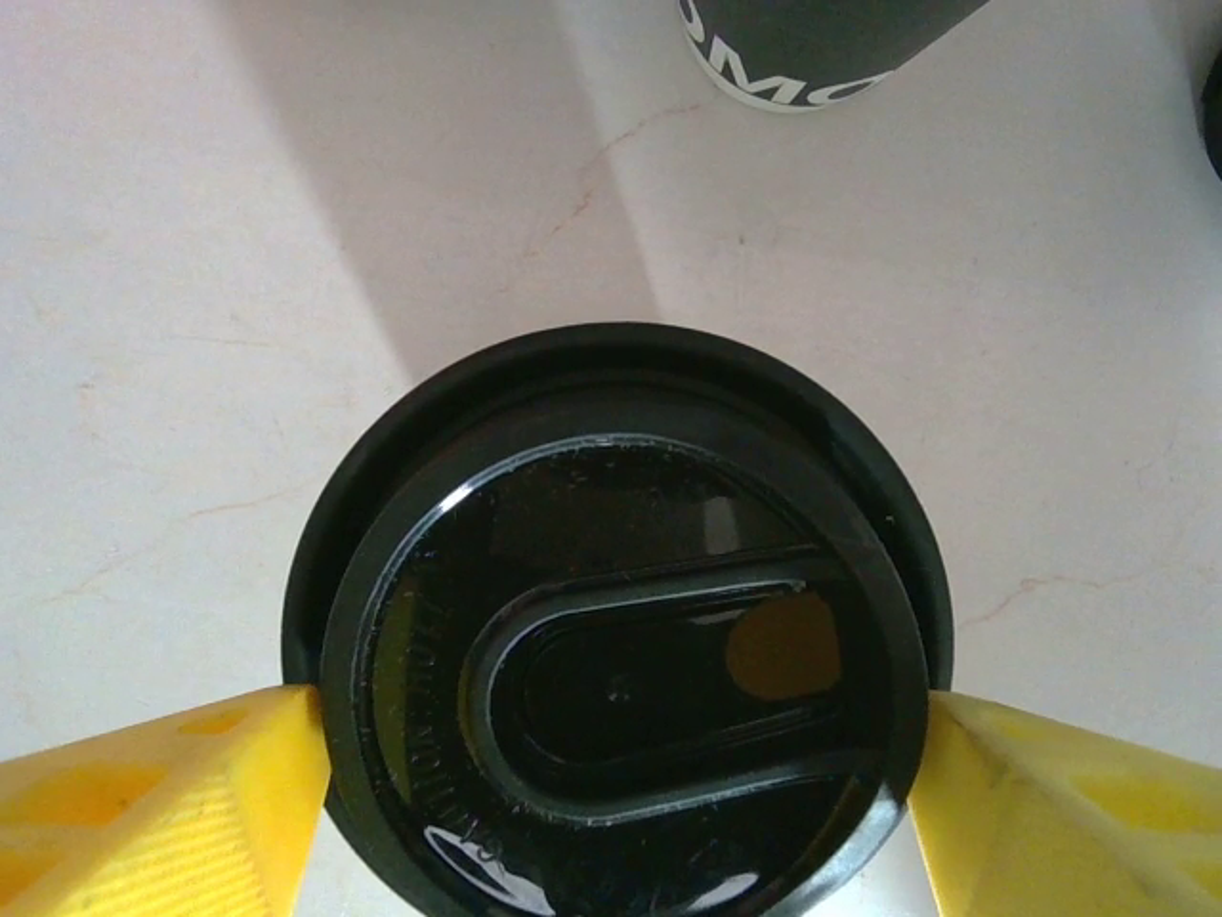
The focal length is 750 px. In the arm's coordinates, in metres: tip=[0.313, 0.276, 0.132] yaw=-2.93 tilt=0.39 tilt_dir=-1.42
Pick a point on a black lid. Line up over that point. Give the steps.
Black lid: pixel (617, 610)
Going straight down, the gripper lands at: (618, 726)
Error right in the picture ~ -0.001 m
Error up in the picture ~ 0.016 m
Picture right, in the arm's axes = (cos(yaw), sin(yaw)) = (cos(-2.93), sin(-2.93)) = (-0.978, -0.210)
Picture up, in the arm's axes = (-sin(yaw), cos(yaw)) = (0.210, -0.978)
Move = error right * picture right + error up * picture up = -0.001 * (-0.978, -0.210) + 0.016 * (0.210, -0.978) = (0.004, -0.015) m
Goal = tip + move = (0.313, 0.276) + (0.004, -0.015) = (0.317, 0.261) m
Length of the move = sqrt(0.004**2 + (-0.015)**2) = 0.016 m
Lined up before moving (within 0.02 m)? 0.016 < 0.02, so yes
